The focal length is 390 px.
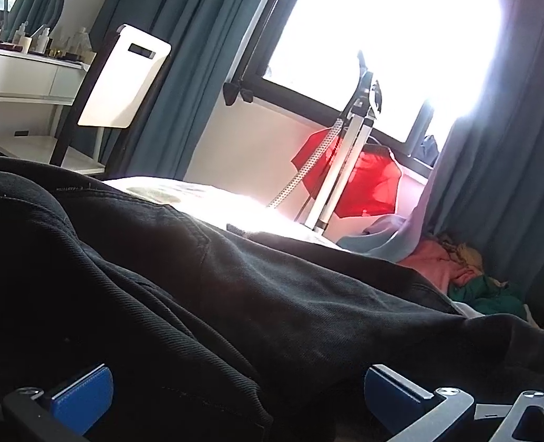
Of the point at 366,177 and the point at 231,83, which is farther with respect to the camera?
the point at 231,83

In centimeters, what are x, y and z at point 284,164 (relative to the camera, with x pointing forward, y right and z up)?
(178.9, 5.9, 25.8)

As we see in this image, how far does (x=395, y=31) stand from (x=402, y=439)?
205.9 centimetres

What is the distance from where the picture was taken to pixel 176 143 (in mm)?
1739

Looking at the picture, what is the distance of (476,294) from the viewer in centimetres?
130.1

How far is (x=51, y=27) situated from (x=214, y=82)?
2.608ft

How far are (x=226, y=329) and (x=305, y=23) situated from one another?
6.258ft

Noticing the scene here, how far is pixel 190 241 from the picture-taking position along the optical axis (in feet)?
1.01

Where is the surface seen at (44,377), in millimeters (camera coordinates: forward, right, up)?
(150, -106, -71)

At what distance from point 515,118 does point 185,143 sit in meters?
1.54

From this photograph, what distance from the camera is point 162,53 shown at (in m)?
1.29

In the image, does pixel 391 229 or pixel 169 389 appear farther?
pixel 391 229

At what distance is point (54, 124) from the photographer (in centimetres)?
170.8

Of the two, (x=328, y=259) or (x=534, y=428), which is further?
(x=328, y=259)

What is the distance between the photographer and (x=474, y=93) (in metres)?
1.44

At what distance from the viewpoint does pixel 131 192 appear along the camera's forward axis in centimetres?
54.5

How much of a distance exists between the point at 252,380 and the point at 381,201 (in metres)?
1.27

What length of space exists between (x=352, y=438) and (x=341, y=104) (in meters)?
1.78

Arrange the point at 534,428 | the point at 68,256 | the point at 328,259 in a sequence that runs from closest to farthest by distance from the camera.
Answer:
1. the point at 534,428
2. the point at 68,256
3. the point at 328,259

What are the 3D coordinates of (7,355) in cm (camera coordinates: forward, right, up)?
(14.4, -12.3, -5.9)

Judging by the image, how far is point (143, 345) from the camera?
0.18m

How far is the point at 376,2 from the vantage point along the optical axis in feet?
5.71

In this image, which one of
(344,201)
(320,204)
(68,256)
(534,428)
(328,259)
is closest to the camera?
(534,428)
